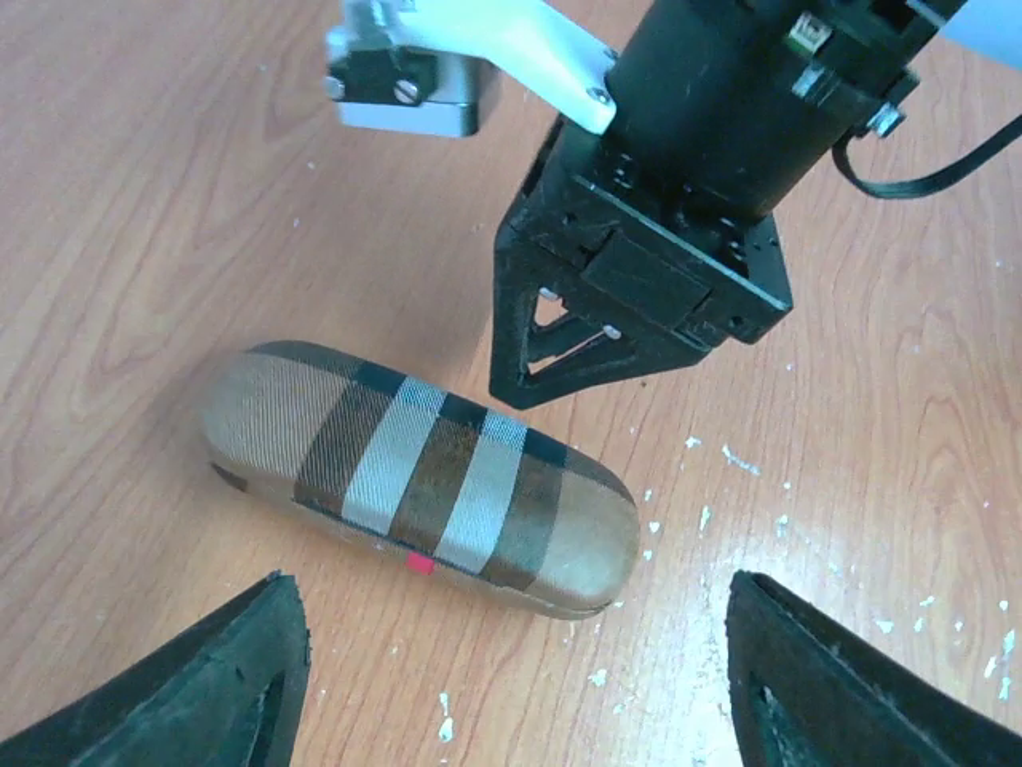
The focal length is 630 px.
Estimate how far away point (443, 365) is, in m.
0.274
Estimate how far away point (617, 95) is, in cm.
15.1
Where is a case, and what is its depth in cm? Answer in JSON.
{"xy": [419, 475], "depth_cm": 20.5}
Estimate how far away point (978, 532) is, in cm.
29.9
